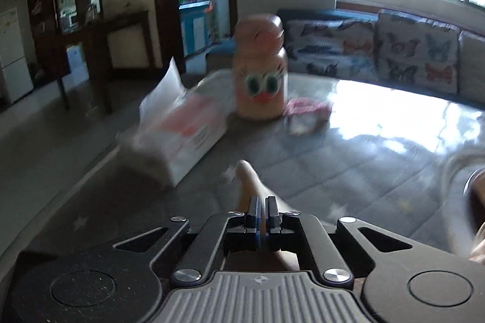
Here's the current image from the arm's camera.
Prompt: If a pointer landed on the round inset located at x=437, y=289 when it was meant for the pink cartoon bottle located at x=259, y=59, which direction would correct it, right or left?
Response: Left.

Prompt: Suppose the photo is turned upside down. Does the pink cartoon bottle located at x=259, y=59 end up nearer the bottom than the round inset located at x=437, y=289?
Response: Yes.

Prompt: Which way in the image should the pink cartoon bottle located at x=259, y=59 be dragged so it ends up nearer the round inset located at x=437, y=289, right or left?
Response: Right.

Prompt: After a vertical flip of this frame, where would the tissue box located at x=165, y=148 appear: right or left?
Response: Left.

